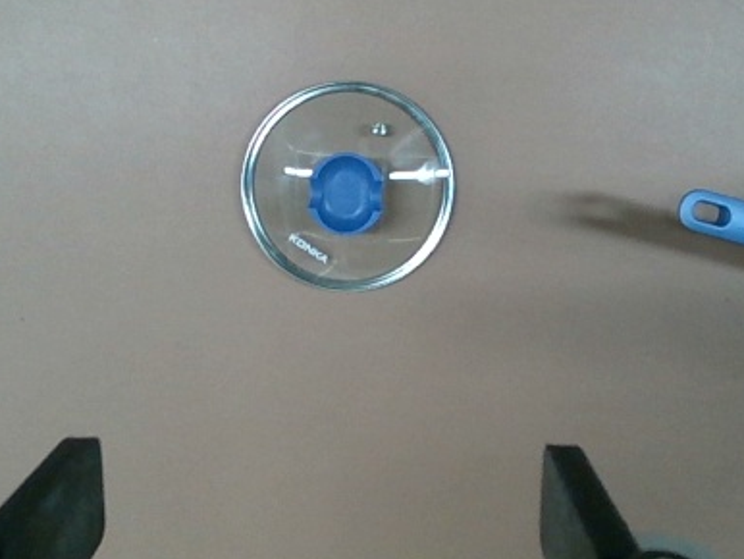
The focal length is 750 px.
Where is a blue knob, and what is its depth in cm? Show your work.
Position in the image: (345, 186)
Edges: (344, 234), (349, 153)
Size in the image = sqrt((349 - 344)**2 + (234 - 153)**2) = 81 px
Real size ~ 6.1 cm
Distance = focal length * real size / size in the image = 750 * 6.1 / 81 = 56.5 cm
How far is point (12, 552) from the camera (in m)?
0.115
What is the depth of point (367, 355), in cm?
63.2
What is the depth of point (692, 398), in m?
0.640
